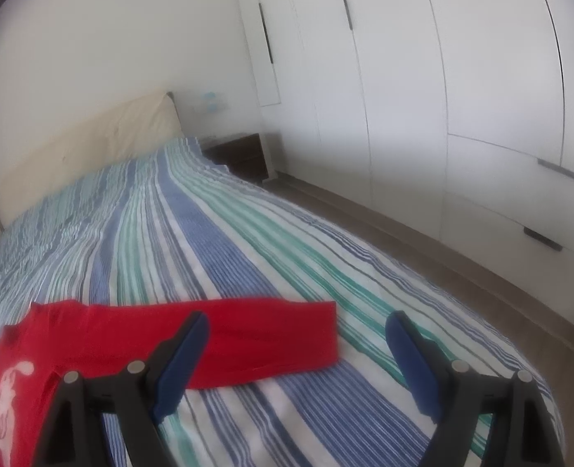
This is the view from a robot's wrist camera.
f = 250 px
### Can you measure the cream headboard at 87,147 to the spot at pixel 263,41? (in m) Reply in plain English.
My estimate is 1.36 metres.

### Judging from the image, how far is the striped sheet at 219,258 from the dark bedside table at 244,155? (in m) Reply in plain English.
My estimate is 1.40 metres.

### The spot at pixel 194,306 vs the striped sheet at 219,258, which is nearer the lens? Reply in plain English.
The spot at pixel 194,306, I think.

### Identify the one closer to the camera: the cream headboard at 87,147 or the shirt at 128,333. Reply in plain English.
The shirt, it seems.

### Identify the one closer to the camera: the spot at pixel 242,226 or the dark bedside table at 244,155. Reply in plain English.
The spot at pixel 242,226 is closest.

